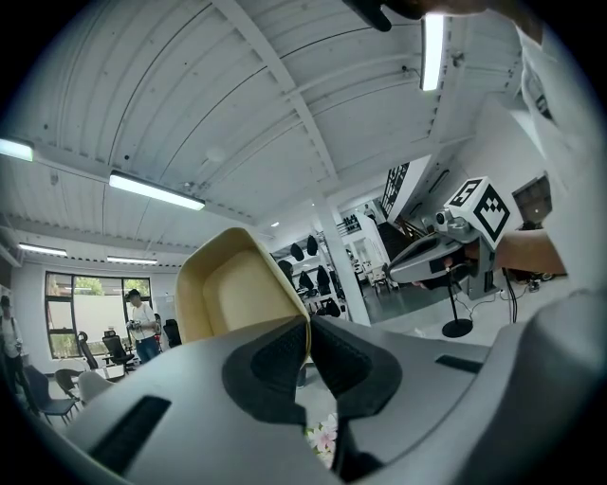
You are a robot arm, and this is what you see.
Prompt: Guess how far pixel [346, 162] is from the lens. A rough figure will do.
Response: Roughly 2.21 meters

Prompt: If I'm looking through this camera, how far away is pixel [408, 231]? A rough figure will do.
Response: Roughly 5.06 meters

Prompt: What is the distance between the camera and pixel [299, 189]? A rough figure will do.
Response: Roughly 2.61 meters

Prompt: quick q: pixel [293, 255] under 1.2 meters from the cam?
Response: No

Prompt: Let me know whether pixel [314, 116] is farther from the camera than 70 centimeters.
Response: Yes

